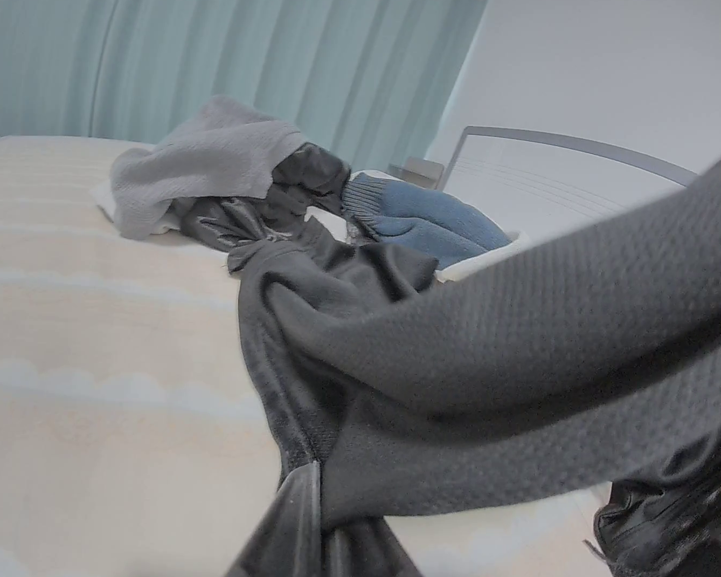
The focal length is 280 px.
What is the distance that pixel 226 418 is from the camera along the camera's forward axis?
9.3 cm

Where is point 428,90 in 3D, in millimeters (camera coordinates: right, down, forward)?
(383, -1060, 1353)

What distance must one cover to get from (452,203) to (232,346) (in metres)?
0.323

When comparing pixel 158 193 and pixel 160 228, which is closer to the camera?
pixel 158 193

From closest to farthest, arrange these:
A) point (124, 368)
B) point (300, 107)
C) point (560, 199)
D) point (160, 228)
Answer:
point (124, 368), point (160, 228), point (560, 199), point (300, 107)

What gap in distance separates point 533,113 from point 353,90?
2.695 feet

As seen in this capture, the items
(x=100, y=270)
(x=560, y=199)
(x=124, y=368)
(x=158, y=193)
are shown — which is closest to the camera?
(x=124, y=368)

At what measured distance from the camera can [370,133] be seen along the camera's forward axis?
55.66 inches

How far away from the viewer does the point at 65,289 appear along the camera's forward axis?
0.352 feet

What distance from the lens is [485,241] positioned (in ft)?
1.041

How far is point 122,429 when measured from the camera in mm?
69

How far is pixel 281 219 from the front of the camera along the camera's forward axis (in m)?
0.285

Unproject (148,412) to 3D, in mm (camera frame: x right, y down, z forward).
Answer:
(-79, 45, 79)

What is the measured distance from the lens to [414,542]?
0.248ft

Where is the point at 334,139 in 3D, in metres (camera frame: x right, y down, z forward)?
(-0.113, -0.758, 1.352)

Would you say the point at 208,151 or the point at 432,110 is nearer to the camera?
the point at 208,151

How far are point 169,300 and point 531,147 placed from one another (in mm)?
1096

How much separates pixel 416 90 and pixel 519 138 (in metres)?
0.725

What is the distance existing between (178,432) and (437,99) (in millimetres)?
1772

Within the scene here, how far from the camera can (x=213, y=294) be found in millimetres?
162

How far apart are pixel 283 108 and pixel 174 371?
1425 millimetres

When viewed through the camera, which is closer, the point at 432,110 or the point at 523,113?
the point at 523,113

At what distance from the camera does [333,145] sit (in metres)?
1.366
